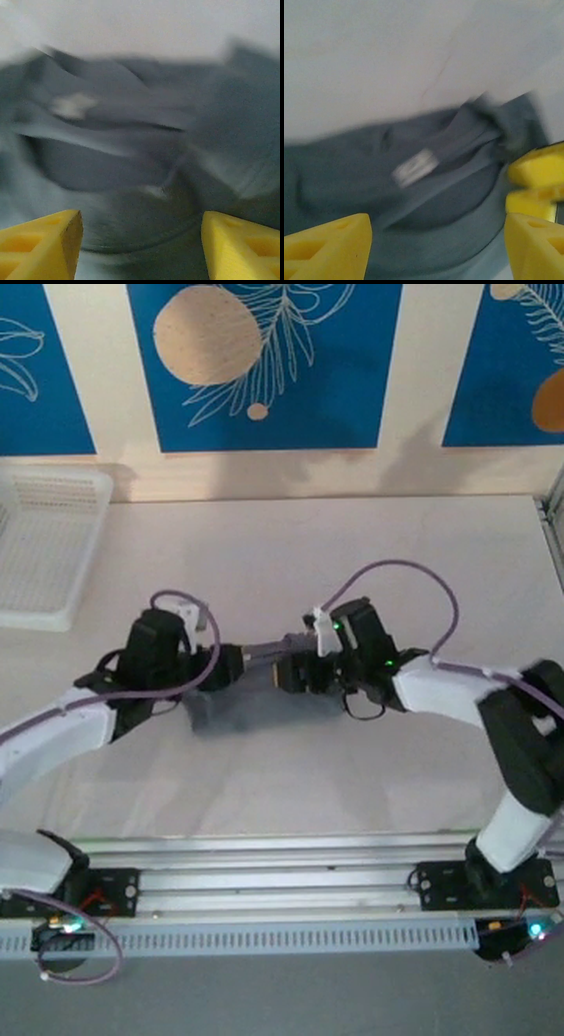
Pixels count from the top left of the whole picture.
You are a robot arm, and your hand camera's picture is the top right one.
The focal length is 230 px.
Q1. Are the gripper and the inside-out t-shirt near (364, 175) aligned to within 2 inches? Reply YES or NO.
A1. NO

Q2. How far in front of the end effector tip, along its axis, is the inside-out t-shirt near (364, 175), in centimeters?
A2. Approximately 9.2 centimeters

